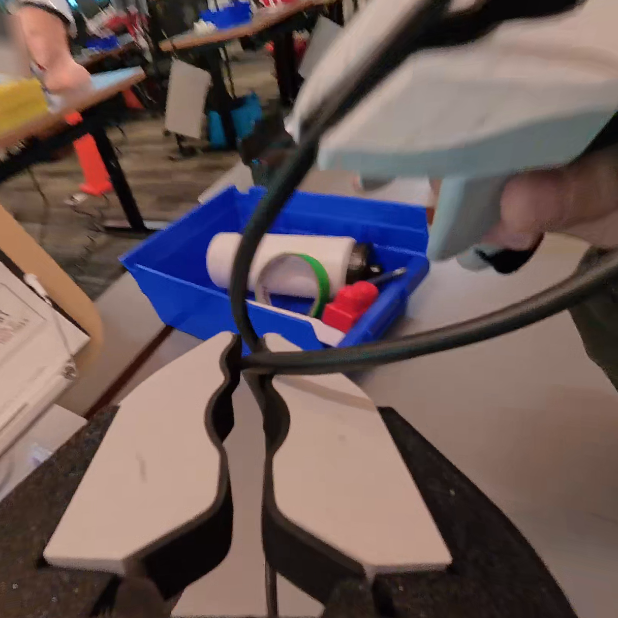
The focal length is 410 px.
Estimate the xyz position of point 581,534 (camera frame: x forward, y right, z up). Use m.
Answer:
(0.288, 0.182, -0.158)

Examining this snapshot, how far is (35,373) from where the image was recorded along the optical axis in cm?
30.8

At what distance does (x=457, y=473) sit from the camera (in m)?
0.079

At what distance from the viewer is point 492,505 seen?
72 millimetres

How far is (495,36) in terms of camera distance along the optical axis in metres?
0.098

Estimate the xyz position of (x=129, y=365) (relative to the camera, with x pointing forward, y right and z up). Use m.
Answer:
(0.479, -0.227, -0.076)

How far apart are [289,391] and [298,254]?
377mm

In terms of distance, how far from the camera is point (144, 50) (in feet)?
13.943

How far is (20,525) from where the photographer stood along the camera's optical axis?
56 millimetres

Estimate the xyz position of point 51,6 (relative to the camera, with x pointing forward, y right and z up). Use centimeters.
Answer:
(180.4, -110.5, 124.1)

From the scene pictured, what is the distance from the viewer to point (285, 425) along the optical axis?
3.41 inches

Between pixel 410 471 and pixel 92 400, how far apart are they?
0.461m

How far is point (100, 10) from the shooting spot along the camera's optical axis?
483.1 centimetres

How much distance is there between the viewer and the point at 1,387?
11.27 inches
